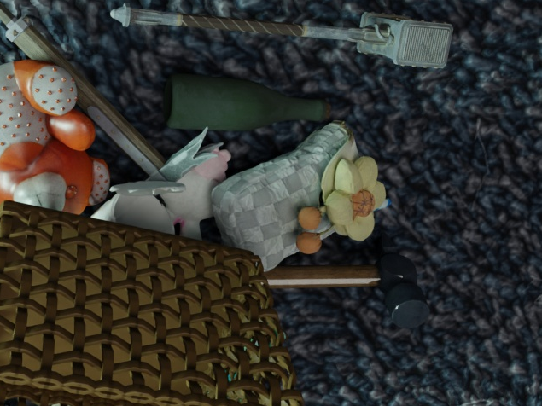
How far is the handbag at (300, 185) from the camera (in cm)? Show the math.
Opposite edges: (222, 241), (373, 159)
Physical size ≈ 17.7 cm
Apparent size = √((373 - 222)² + (241 - 159)²) = 172 px
Focal length ≈ 780 px
Distance from the camera = focal length · physical size / apparent size = 780 · 17.7 / 172 = 80.3 cm
